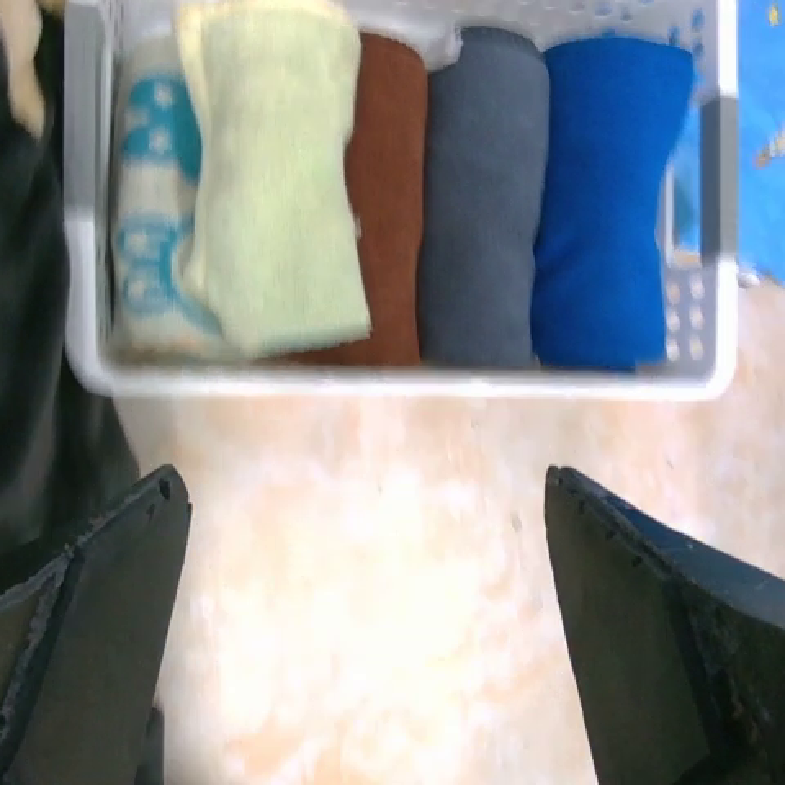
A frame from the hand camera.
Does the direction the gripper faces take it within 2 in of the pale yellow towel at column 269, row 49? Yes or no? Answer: yes
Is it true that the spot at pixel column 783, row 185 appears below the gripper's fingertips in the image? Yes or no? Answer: no
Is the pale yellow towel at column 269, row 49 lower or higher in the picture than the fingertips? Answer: higher
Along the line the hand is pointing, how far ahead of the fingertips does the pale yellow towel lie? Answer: 7 in
